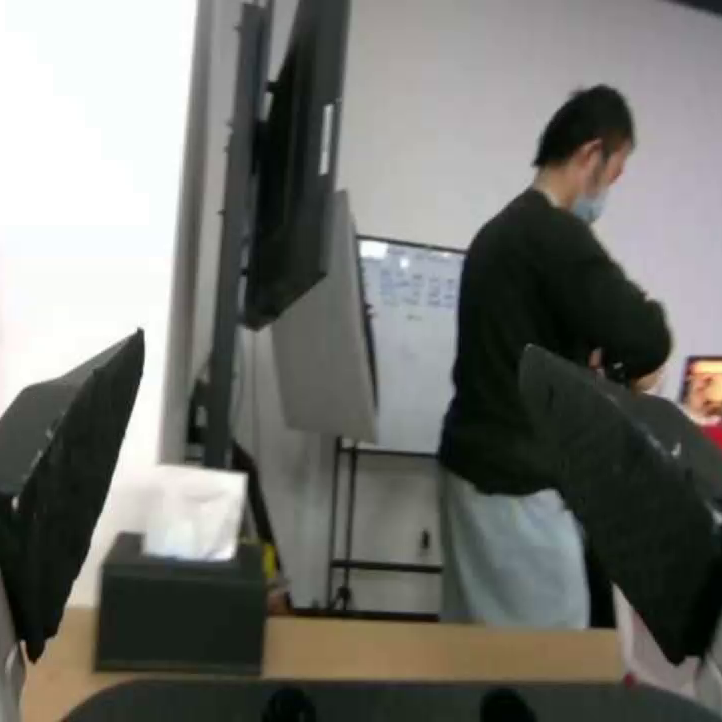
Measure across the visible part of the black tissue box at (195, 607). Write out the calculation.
True span ≈ 18.7 cm
Endpoints: (100, 601), (266, 612)
Span in pixels = √((266 - 100)² + (612 - 601)²) = 166 px
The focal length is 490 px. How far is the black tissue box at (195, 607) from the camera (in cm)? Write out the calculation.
Distance = focal length × true span / span in pixels = 490 × 18.7 / 166 = 55.2 cm
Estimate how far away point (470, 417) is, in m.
1.297
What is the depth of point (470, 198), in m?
2.841
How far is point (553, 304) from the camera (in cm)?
117.0
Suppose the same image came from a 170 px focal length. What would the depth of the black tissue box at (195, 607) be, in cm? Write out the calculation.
Distance = focal length × true span / span in pixels = 170 × 18.7 / 166 = 19.2 cm
